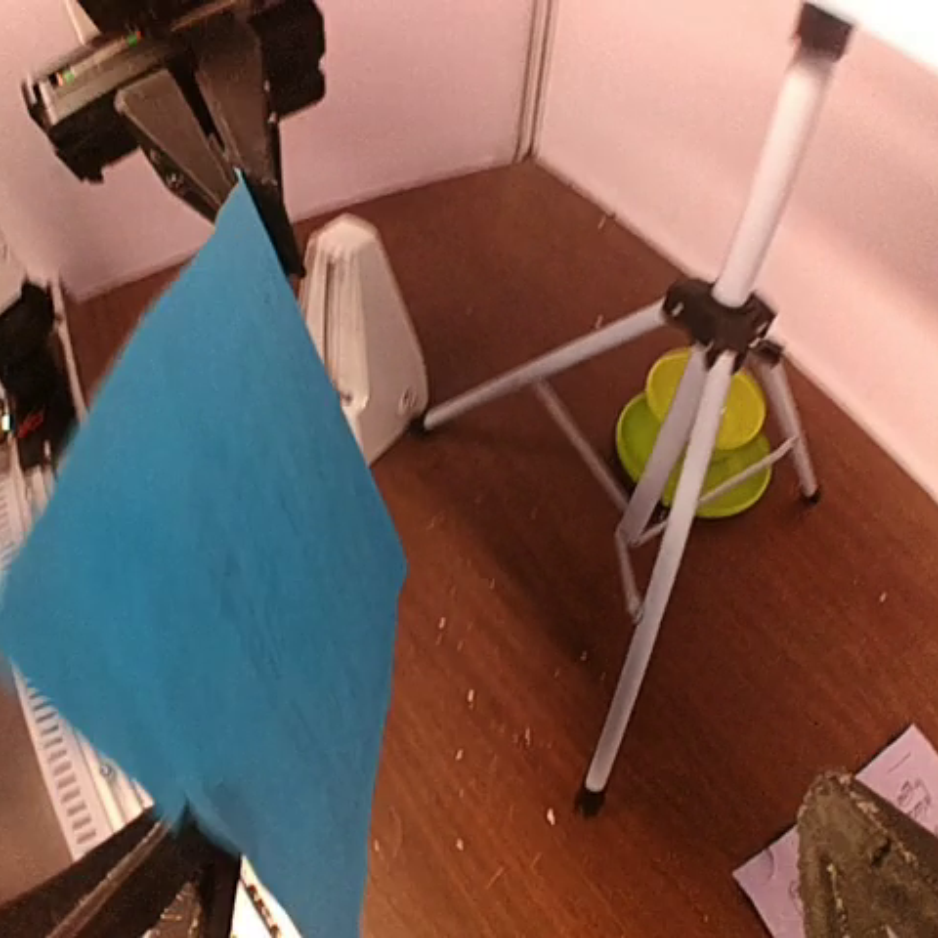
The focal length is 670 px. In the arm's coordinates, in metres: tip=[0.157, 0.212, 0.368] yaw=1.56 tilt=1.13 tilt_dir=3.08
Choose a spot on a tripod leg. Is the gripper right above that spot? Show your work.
Tripod leg: at (702, 440)
Spot straight below the gripper: (456, 910)
Error right in the picture ≈ 0.114 m
Error up in the picture ≈ 0.209 m
Picture right, in the arm's axes = (cos(yaw), sin(yaw)) = (cos(1.56), sin(1.56)) = (0.011, 1.000)
Picture up, in the arm's axes = (-sin(yaw), cos(yaw)) = (-1.000, 0.011)
Move = error right × picture right + error up × picture up = 0.114 × (0.011, 1.000) + 0.209 × (-1.000, 0.011) = (-0.208, 0.116) m
Target = tip + move = (0.157, 0.212) + (-0.208, 0.116) = (-0.051, 0.328) m
Distance to move = √((-0.208)² + 0.116²) = 0.238 m
Lined up (within 0.02 m)? 0.238 ≥ 0.02, so no
